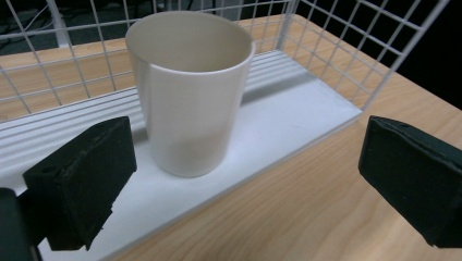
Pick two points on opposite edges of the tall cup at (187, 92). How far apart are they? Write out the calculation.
Real size ≈ 6.3 cm
Edge pixels: (141, 103), (245, 79)
Size in pixels = √((245 - 141)² + (103 - 79)²) = 107 px
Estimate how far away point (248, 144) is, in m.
0.22
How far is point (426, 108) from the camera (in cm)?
33.2
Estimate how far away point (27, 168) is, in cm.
17.4
